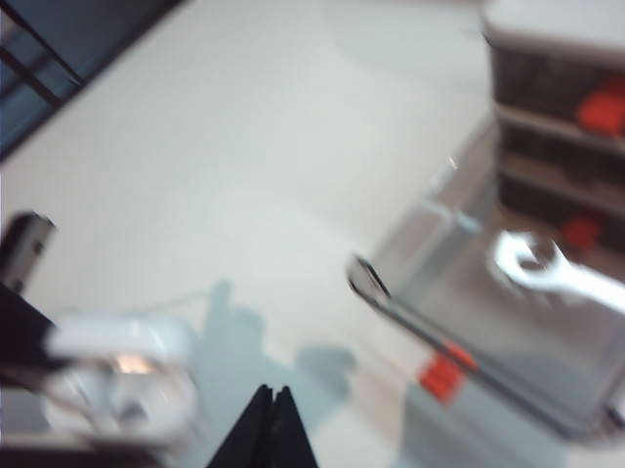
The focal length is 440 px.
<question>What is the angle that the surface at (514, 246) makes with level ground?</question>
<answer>approximately 0°</answer>
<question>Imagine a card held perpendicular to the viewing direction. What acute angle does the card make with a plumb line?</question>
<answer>approximately 50°</answer>
